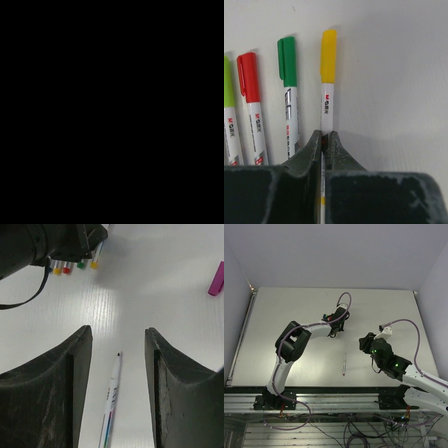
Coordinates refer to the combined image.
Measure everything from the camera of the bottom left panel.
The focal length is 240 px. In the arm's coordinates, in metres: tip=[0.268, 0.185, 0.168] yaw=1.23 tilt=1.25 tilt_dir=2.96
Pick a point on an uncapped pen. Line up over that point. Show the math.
Uncapped pen: pixel (111, 403)
Going straight down, the gripper lands at: (182, 357)
Gap right in the picture ≈ -0.089 m
Gap up in the picture ≈ -0.053 m
Picture right, in the arm's axes = (cos(yaw), sin(yaw)) = (cos(1.23), sin(1.23)) = (0.334, 0.942)
Picture up, in the arm's axes = (-sin(yaw), cos(yaw)) = (-0.942, 0.334)
Move = gap right · picture right + gap up · picture up = -0.089 · (0.334, 0.942) + (-0.053) · (-0.942, 0.334) = (0.020, -0.102) m
Goal = tip + move = (0.268, 0.185) + (0.020, -0.102) = (0.288, 0.083) m
Length of the move = √(0.020² + (-0.102)²) = 0.104 m
Already lined up (within 0.02 m)? 0.104 ≥ 0.02, so no
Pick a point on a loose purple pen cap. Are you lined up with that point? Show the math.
Loose purple pen cap: pixel (219, 278)
Going straight down, the gripper lands at: (182, 357)
Gap right in the picture ≈ 0.052 m
Gap up in the picture ≈ 0.090 m
Picture right, in the arm's axes = (cos(yaw), sin(yaw)) = (cos(1.23), sin(1.23)) = (0.334, 0.942)
Picture up, in the arm's axes = (-sin(yaw), cos(yaw)) = (-0.942, 0.334)
Move = gap right · picture right + gap up · picture up = 0.052 · (0.334, 0.942) + 0.090 · (-0.942, 0.334) = (-0.067, 0.079) m
Goal = tip + move = (0.268, 0.185) + (-0.067, 0.079) = (0.201, 0.264) m
Length of the move = √((-0.067)² + 0.079²) = 0.104 m
Lined up (within 0.02 m)? 0.104 ≥ 0.02, so no
